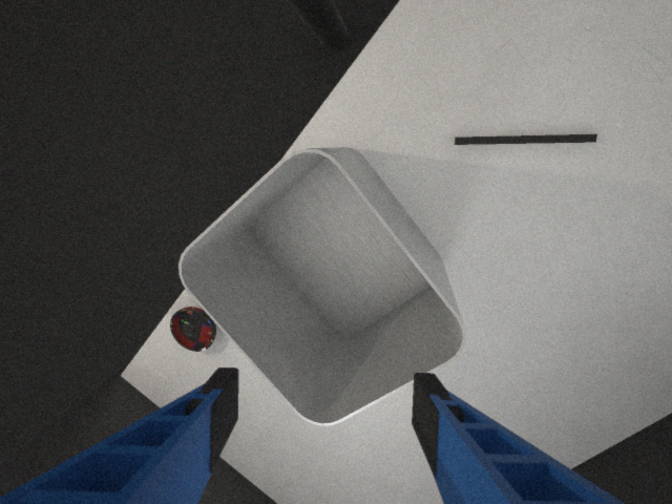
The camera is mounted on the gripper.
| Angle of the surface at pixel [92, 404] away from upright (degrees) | 0 deg |
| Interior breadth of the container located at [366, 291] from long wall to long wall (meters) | 0.220 metres |
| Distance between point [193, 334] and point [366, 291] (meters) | 0.353 metres |
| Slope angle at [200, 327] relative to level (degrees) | 0 deg |
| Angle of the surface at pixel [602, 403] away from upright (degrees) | 90 deg |
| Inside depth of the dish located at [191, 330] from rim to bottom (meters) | 0.019 metres |
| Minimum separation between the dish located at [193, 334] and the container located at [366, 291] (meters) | 0.169 metres |
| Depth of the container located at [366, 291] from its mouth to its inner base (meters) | 0.210 metres |
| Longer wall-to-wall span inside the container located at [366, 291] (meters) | 0.261 metres |
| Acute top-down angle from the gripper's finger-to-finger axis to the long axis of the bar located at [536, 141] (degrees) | 3 deg |
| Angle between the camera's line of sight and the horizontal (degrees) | 70 deg |
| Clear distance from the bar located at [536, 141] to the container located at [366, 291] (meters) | 0.110 metres |
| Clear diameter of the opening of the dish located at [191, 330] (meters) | 0.082 metres |
